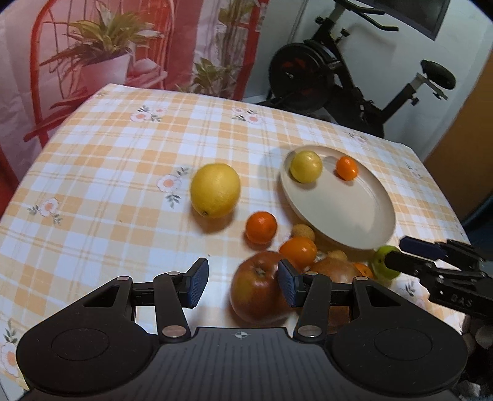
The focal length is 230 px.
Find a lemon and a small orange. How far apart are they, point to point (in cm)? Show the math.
Lemon: at (214, 185), depth ≈ 23.1 cm
Small orange: at (261, 229), depth ≈ 23.7 cm
Difference in the image plane ≈ 6.4 cm
Depth difference = 23.7 - 23.1 = 0.6 cm
Straight-line distance = √(difference in the image plane² + depth difference²) = √(6.4² + 0.6²) = 6.4 cm
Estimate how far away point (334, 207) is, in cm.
31.3
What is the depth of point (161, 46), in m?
0.514
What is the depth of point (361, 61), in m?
1.108
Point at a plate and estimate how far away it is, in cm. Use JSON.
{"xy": [355, 213], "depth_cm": 31.5}
